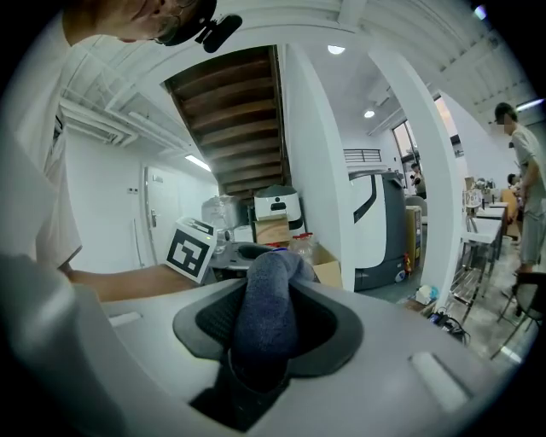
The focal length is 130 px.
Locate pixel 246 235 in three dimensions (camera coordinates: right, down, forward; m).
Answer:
(-0.222, 0.194, 1.147)

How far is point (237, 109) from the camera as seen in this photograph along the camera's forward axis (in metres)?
1.34

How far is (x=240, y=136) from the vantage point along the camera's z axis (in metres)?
1.67

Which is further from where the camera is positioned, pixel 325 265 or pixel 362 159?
pixel 362 159

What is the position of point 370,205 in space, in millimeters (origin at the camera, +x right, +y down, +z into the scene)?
(797, -74, 875)

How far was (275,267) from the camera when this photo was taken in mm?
95

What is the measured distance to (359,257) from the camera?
2.941 ft

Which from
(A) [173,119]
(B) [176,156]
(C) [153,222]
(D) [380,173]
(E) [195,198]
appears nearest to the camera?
(D) [380,173]

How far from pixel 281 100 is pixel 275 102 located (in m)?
0.35

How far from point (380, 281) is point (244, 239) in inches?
50.57

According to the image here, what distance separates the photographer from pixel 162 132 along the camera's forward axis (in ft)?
5.08

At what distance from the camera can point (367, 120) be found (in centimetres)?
484.4

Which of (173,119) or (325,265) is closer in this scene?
(325,265)

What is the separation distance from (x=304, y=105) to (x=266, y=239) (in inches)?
47.84

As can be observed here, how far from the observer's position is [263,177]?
246.7 centimetres

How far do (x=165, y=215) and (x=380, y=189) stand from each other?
3.42m

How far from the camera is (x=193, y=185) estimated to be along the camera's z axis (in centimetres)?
330.4
